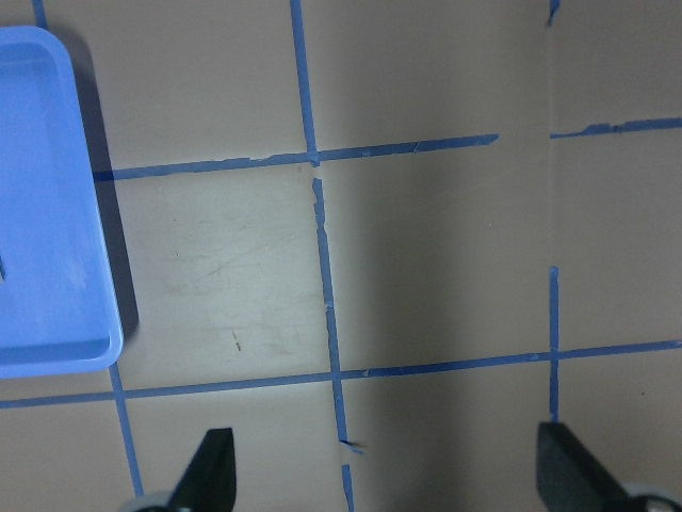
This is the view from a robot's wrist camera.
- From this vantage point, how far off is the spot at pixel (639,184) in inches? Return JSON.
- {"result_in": 19.8}
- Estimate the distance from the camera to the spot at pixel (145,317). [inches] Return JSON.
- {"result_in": 20.7}
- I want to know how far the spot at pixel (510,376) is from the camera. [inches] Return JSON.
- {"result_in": 21.5}
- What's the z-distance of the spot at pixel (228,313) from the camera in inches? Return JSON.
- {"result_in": 20.7}
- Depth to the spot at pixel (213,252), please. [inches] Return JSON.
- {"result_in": 20.1}
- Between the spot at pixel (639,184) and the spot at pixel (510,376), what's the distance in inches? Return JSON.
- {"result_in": 9.5}
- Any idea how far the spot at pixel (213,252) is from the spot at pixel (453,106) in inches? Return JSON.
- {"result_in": 11.1}
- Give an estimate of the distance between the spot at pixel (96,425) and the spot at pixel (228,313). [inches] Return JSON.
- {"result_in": 8.0}
